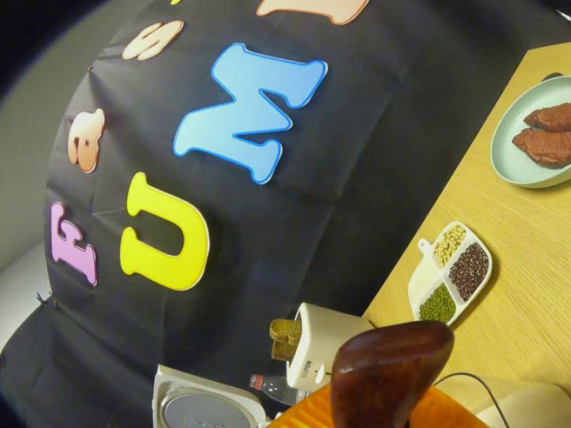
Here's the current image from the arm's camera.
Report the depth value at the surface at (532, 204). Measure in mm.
It's about 239 millimeters away.
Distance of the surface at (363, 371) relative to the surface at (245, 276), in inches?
That's roughly 26.2 inches.
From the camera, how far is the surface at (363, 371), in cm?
The surface at (363, 371) sits about 5.8 centimeters away.
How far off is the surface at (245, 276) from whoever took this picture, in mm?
It's about 699 millimeters away.
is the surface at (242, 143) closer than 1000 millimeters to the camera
Yes
